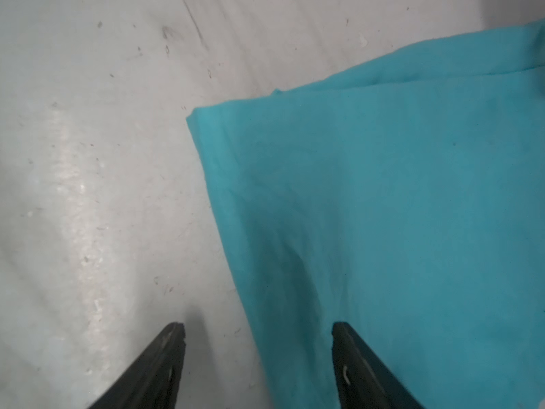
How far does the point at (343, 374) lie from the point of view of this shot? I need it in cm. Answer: Approx. 8.6 cm
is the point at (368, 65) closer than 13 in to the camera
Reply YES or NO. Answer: YES
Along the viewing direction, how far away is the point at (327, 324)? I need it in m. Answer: Approx. 0.122 m
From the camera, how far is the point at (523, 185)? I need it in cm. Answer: Approx. 16.6 cm
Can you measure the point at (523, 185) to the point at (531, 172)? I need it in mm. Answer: Approx. 13 mm
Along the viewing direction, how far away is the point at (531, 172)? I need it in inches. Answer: Approx. 6.6 in
